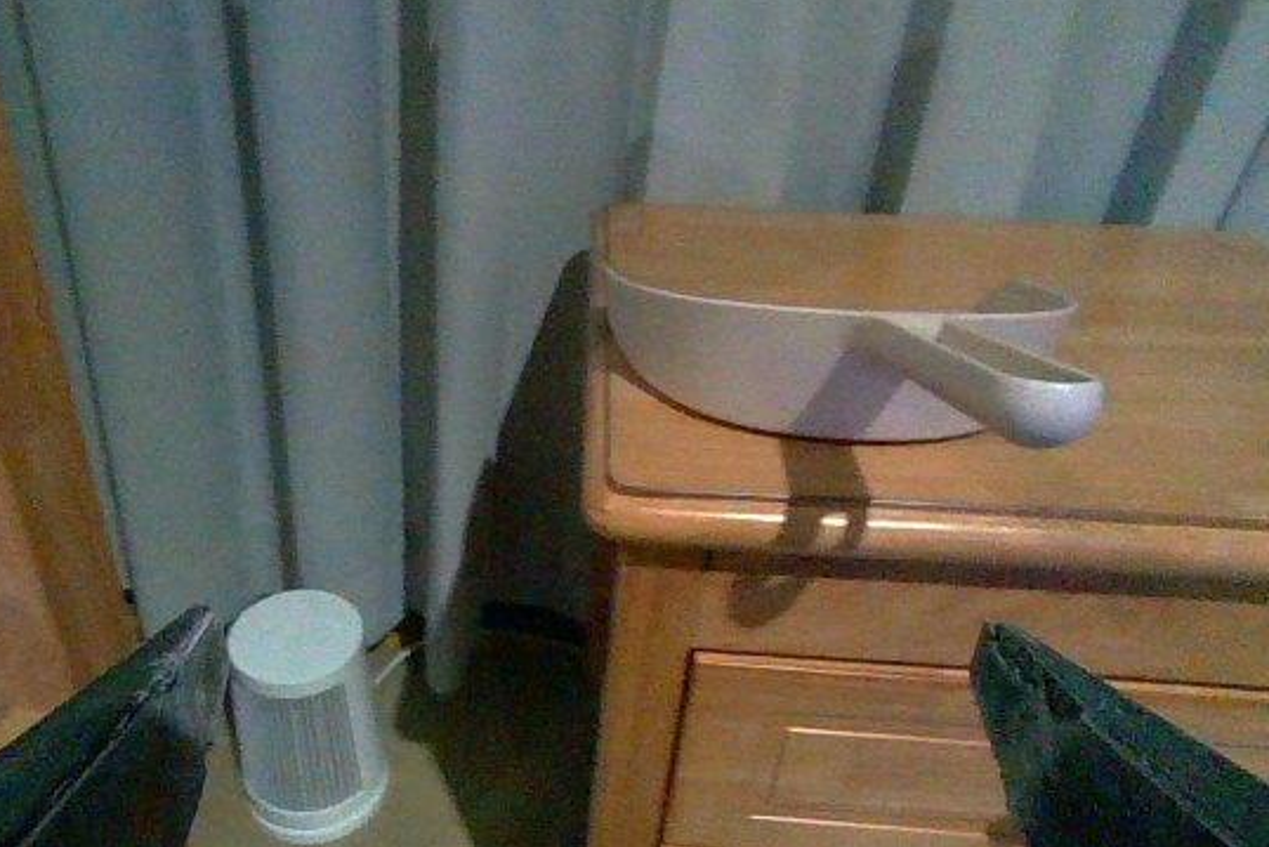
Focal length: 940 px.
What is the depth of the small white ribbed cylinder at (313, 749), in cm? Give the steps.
Physical size ≈ 22.3 cm
Edge pixels: (281, 591), (331, 838)
Apparent size = sqrt((331 - 281)^2 + (838 - 591)^2) = 252 px
Depth = focal length * physical size / apparent size = 940 * 22.3 / 252 = 83.2 cm
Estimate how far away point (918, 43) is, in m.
0.667
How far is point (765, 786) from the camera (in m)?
0.486
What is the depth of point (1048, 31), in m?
0.639
